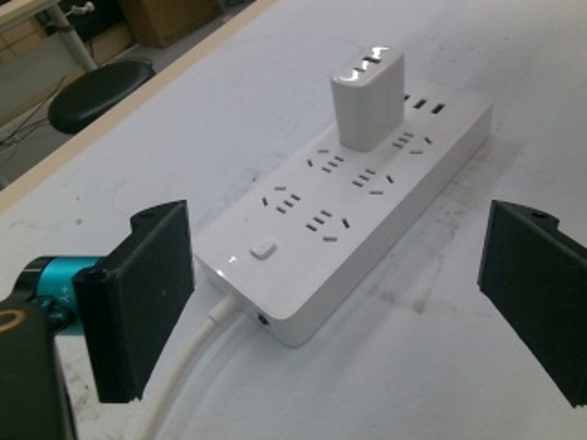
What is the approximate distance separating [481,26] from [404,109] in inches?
7.93

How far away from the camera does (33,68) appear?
1596 millimetres

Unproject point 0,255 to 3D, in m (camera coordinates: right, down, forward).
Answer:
(-0.235, 0.029, 0.322)

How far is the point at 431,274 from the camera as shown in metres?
0.222

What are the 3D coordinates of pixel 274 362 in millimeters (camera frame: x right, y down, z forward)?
(-10, 74, 208)

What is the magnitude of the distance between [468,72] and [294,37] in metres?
0.222

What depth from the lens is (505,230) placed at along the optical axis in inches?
3.87

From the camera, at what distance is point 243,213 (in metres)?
0.246

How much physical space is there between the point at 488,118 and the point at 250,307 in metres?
0.206

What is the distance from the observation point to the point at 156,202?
0.322 metres

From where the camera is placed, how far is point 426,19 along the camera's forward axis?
43.8cm

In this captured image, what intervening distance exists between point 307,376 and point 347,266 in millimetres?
59

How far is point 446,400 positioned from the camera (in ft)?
0.582

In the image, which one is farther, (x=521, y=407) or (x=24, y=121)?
(x=24, y=121)

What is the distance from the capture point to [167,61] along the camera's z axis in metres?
2.228

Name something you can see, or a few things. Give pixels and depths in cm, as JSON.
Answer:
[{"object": "strip", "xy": [343, 208], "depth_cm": 23.1}]

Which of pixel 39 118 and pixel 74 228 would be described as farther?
pixel 39 118
